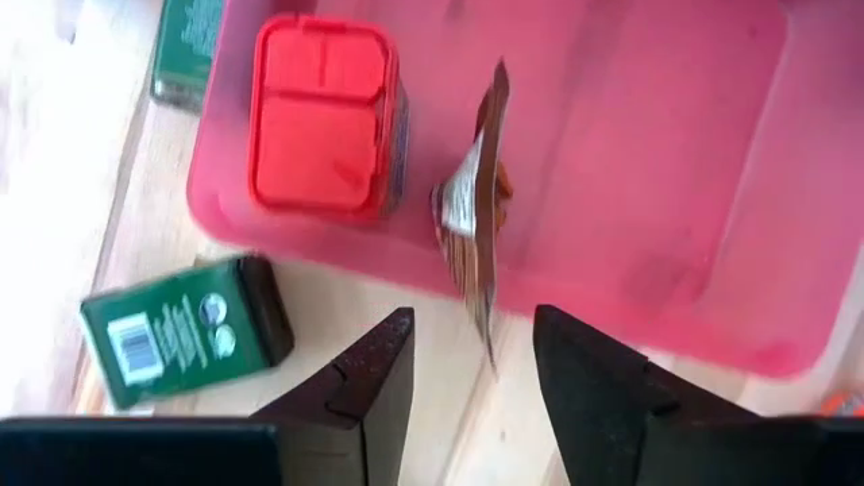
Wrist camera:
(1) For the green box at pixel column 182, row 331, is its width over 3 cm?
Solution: Yes
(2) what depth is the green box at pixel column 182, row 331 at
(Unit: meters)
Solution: 0.204 m
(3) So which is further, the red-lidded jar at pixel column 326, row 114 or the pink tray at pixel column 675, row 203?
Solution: The pink tray
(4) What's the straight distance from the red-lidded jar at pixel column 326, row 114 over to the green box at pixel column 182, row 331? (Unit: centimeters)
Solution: 13.2 cm
